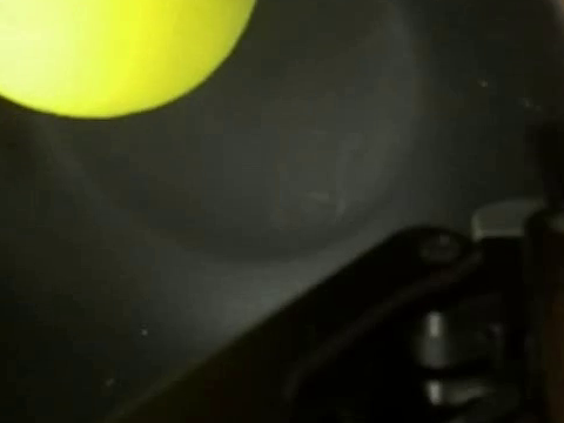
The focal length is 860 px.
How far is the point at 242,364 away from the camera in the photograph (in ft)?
0.332

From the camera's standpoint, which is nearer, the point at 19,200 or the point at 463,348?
the point at 463,348

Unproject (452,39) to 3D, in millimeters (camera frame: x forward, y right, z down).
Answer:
(170, 34, -35)

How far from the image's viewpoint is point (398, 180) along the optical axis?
0.199 m

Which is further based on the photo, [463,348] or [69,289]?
[69,289]

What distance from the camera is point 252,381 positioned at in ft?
0.324

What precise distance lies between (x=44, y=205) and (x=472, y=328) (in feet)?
0.425

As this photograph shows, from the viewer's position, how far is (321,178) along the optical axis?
0.209 meters

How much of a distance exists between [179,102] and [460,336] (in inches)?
4.50

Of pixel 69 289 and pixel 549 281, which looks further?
pixel 69 289

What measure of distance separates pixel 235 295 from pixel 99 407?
0.040 meters

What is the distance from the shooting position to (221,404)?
95mm

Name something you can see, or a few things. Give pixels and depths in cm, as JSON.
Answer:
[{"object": "black bowl", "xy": [331, 81], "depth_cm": 19.7}]

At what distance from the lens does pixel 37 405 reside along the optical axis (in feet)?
0.659

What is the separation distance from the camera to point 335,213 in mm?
212

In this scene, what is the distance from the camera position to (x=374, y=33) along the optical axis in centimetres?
18.7

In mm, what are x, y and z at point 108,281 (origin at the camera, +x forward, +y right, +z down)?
(220, -40, 16)

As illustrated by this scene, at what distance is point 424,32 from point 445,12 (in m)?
0.010
